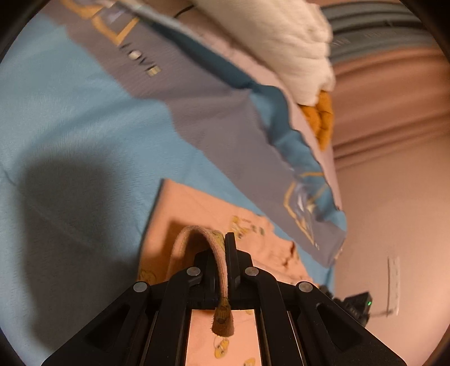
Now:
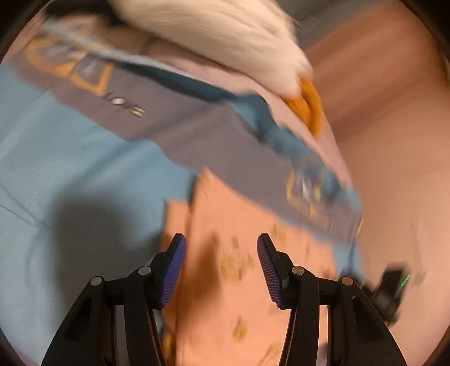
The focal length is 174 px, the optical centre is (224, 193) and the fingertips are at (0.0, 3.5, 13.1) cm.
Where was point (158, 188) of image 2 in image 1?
[155, 161]
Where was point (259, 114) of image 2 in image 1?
[276, 112]
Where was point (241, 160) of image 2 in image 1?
[248, 155]
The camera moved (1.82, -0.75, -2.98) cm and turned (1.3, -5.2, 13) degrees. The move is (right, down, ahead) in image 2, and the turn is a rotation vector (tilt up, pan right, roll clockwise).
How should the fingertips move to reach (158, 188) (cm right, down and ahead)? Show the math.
Match in image 1: (155, 161)
Lens distortion: too large to triangulate
Depth: about 17.1 cm
Right of the camera: about -6.8 cm
Down from the camera: about -0.5 cm
Offset = (right, down, depth) - fingertips = (-6.8, -0.5, 17.1) - (0.0, 3.5, 13.1) = (-6.8, -4.0, 4.0) cm
Would closing now pinch that exact spot? no
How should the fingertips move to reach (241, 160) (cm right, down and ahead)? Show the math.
Match in image 1: (248, 155)
Lens distortion: small
With the camera's turn undone = (248, 155) rotated by (-1.3, 5.2, -13) degrees = (255, 152)
Shift in x = 255 - 241 = 14 px
Pixels from centre = 255 - 224 = 31 px
Depth = (focal length * move right - pixels from centre * move ahead) / shift = (174 * 1.82 - 31 * (-2.98)) / 14 = (316.68 - (-92.38)) / 14 = 409.06 / 14 = 29.2 cm
Right of the camera = (x - centre x) * depth / focal length = (241 - 224) * 29.2 / 174 = 2.9 cm
Down from the camera = (y - centre y) * depth / focal length = (160 - 193) * 29.2 / 174 = -5.5 cm
Offset = (right, down, depth) - fingertips = (2.9, -5.5, 29.2) - (0.0, 3.5, 13.1) = (2.9, -9.0, 16.1) cm
Would closing now pinch that exact spot? no
